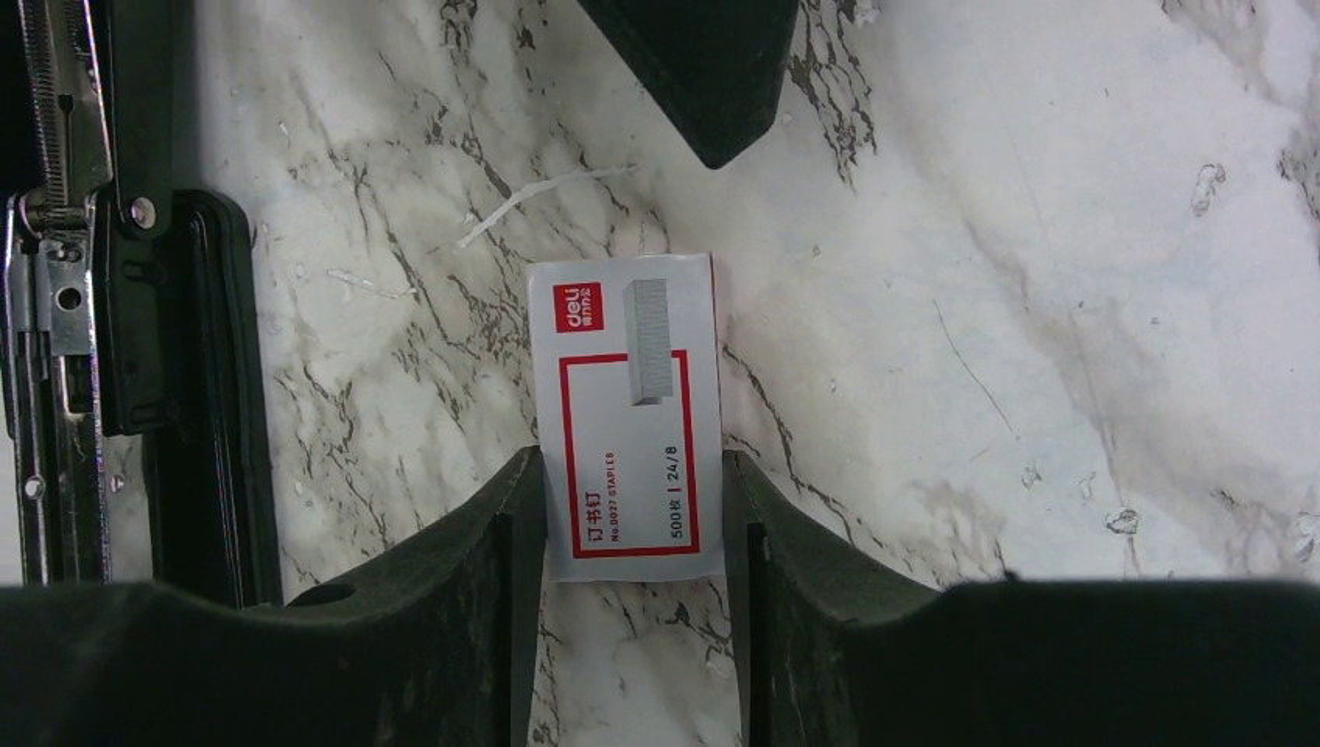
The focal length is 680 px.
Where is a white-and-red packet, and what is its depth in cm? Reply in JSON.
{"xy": [620, 312], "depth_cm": 14.1}
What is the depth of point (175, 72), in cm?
13.5
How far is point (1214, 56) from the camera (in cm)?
15.1
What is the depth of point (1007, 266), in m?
0.153
